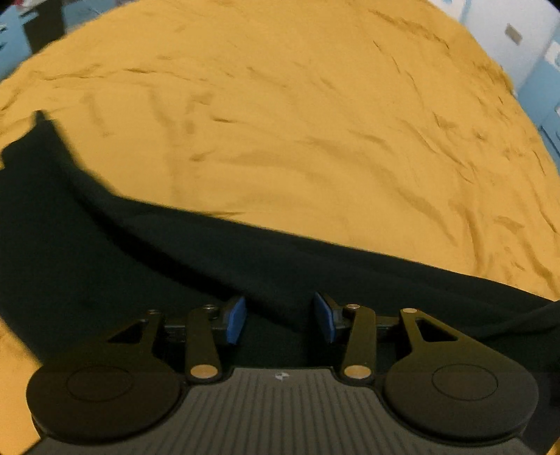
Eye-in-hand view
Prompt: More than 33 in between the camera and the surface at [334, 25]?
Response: No.

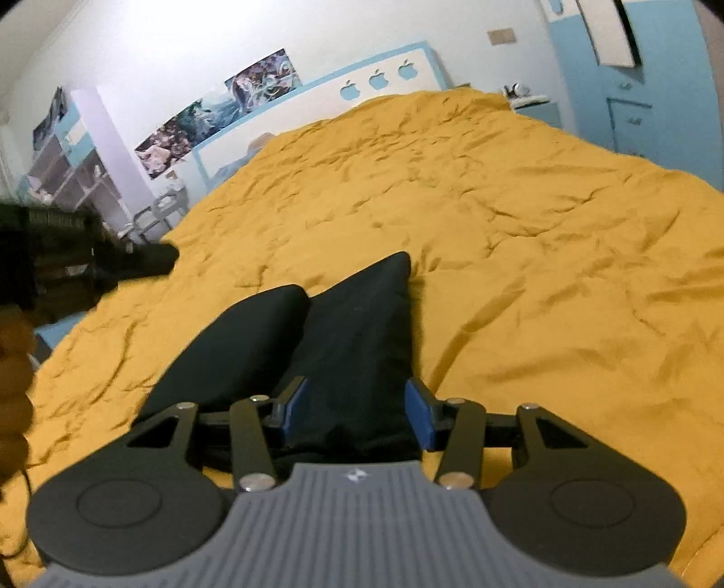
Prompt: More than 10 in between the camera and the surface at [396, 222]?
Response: Yes.

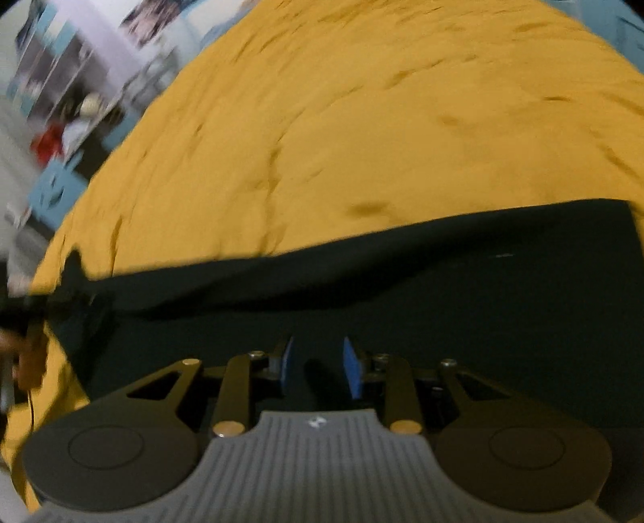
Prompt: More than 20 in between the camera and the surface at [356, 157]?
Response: No.

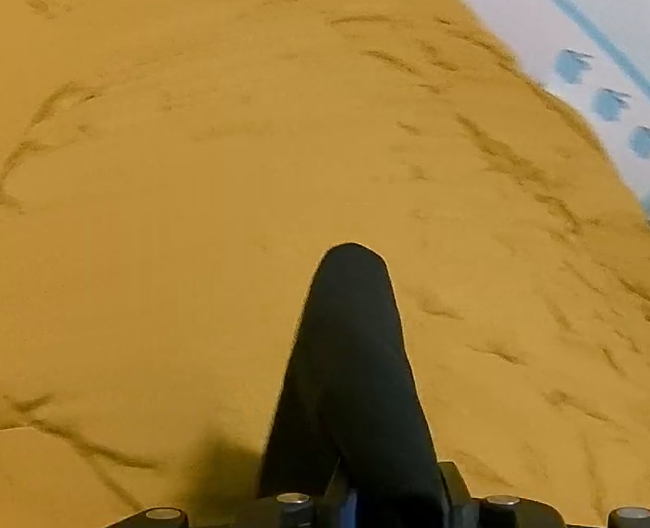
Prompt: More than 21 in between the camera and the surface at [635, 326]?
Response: Yes.

